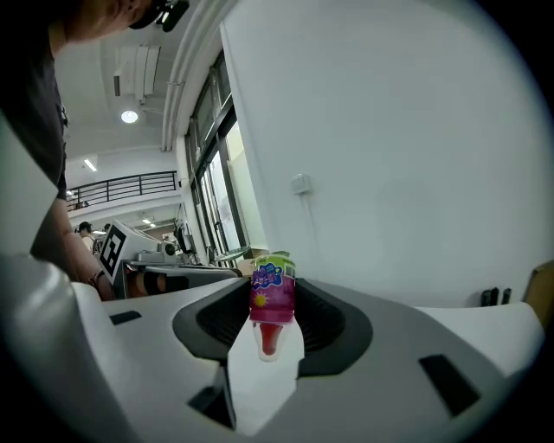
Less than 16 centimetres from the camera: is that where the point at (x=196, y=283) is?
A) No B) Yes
B) Yes
